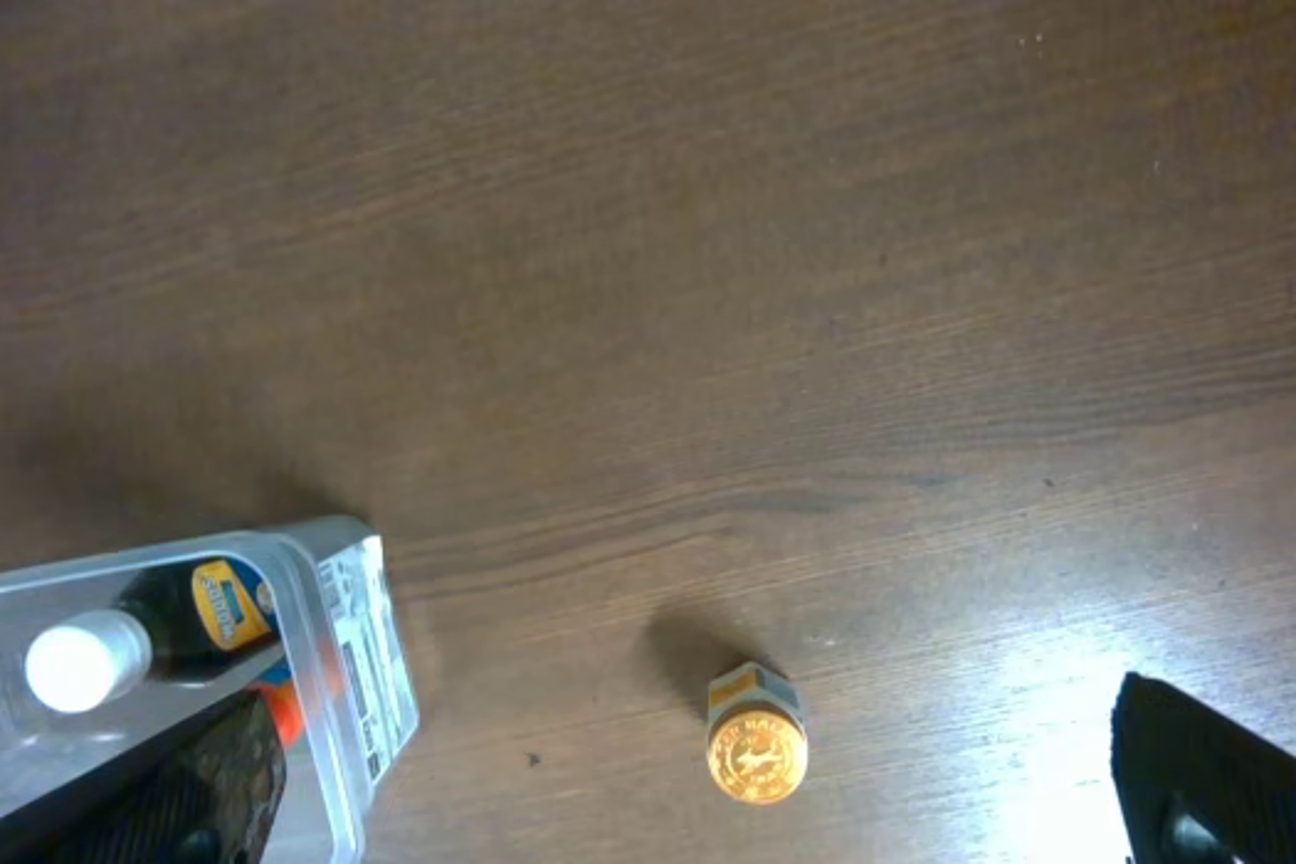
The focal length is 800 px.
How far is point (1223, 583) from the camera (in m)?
0.35
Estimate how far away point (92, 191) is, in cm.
36.1
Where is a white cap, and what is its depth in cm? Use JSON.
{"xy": [87, 662], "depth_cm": 25.6}
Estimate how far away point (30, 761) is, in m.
0.39
